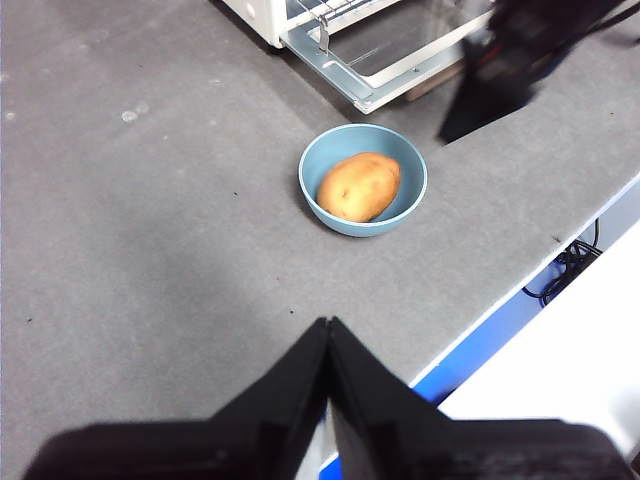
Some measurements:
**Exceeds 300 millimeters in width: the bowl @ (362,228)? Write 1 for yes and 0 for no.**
0

